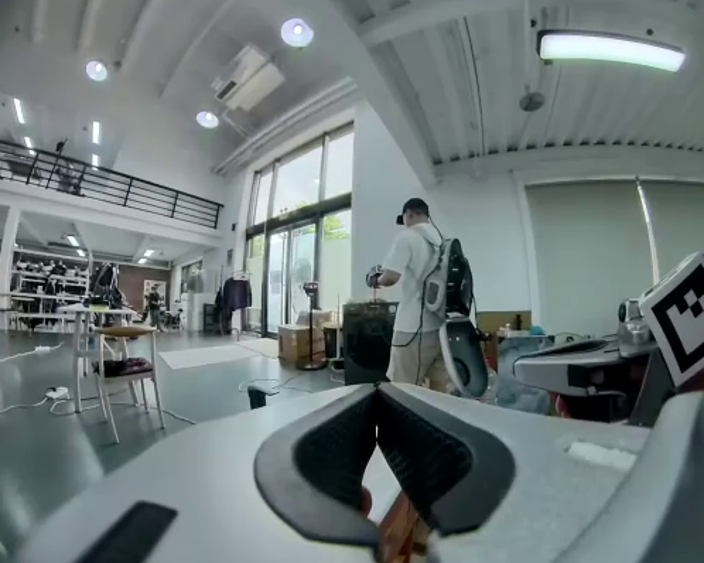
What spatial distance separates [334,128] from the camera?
3931 millimetres

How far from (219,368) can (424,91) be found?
3.61 meters

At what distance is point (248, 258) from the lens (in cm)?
504.7

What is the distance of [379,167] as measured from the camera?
2922 mm

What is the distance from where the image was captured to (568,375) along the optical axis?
117 millimetres

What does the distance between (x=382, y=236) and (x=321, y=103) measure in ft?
10.21

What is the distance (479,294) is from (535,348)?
0.87m

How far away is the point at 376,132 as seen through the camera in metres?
2.98

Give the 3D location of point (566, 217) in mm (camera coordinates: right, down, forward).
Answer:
(2419, -735, 1698)

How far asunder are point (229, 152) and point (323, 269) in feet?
16.42

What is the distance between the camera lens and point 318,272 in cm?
382.7

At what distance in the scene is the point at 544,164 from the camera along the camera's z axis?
1.73 metres

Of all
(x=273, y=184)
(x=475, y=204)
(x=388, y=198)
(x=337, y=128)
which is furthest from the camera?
(x=273, y=184)

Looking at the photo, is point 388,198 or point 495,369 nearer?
point 495,369

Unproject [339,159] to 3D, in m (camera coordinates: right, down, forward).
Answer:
(-0.271, -2.350, 3.808)

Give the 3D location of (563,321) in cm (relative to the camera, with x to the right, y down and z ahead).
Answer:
(230.4, 47.0, 170.2)

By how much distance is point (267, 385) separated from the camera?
6.670ft

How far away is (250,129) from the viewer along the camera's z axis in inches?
175.81

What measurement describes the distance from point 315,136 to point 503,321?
4.90 metres

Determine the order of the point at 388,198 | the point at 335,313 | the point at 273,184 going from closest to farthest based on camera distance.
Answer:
the point at 388,198 → the point at 335,313 → the point at 273,184

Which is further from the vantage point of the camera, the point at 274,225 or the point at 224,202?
the point at 224,202

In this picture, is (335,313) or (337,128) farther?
(337,128)

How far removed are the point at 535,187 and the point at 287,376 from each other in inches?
144.02
